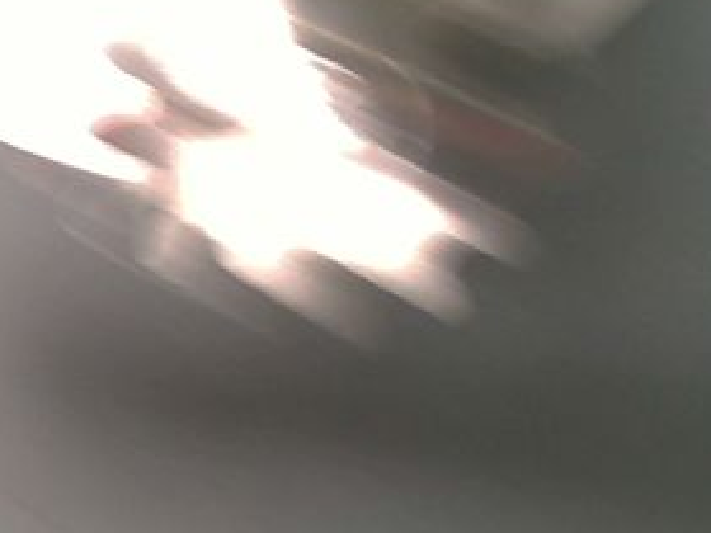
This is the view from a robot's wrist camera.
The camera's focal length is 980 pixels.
Find the depth of the spot at pixel 16,59. (Unit: centimeters) Round it.
~13 cm.
Find the depth of the spot at pixel 267,435. (Unit: centimeters) Round it.
~16 cm.
Find the depth of the spot at pixel 651,328. (Unit: centimeters) Round it.
~16 cm.
